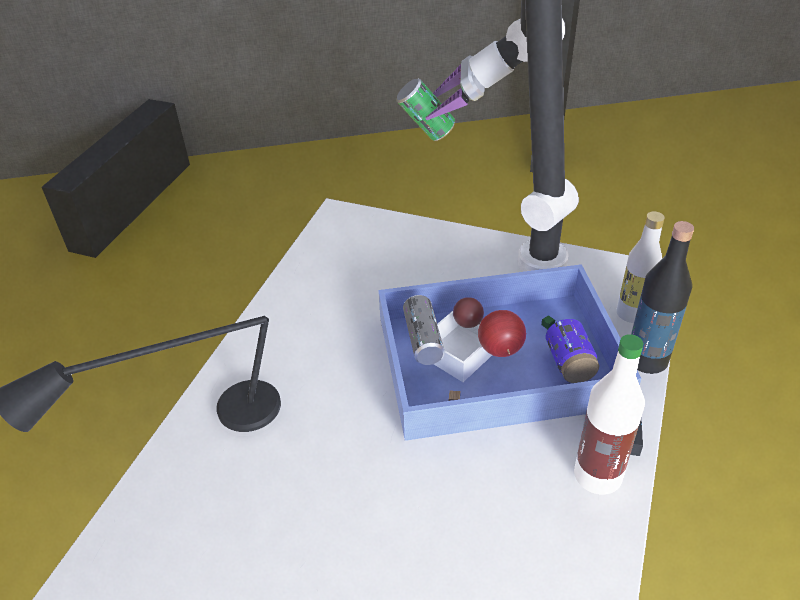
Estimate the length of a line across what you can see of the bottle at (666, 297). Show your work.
True size ≈ 7.3 cm
Edges: (642, 291), (687, 302)
Size in pixels = sqrt((687 - 642)^2 + (302 - 291)^2) = 46 px
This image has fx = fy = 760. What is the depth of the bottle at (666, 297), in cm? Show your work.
Depth = focal length * true size / size in pixels = 760 * 7.3 / 46 = 120.6 cm
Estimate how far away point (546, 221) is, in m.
1.46
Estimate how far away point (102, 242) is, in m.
3.17
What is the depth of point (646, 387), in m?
1.34
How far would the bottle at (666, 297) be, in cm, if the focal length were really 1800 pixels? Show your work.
Depth = focal length * true size / size in pixels = 1800 * 7.3 / 46 = 285.7 cm
